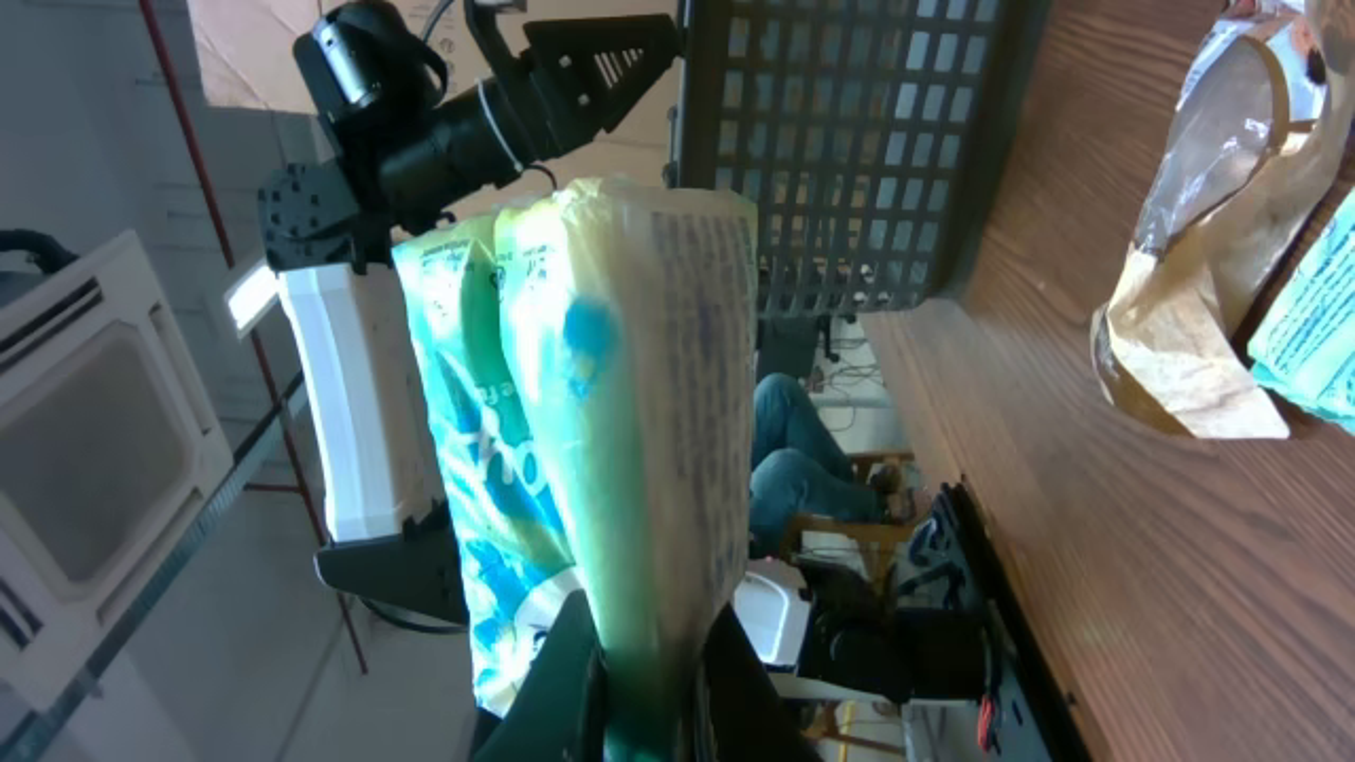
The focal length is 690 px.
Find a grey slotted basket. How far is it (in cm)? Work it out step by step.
Pixel: (854, 94)
Opposite edges: (676, 158), (1002, 158)
Size in the image = 1002 − 676 = 326 px
Real size ≈ 27.2 cm
Depth = focal length × real size ÷ size in the image = 690 × 27.2 ÷ 326 = 57.6 cm
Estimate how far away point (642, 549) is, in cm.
7.3
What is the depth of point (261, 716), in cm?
389.6
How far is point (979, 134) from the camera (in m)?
0.56
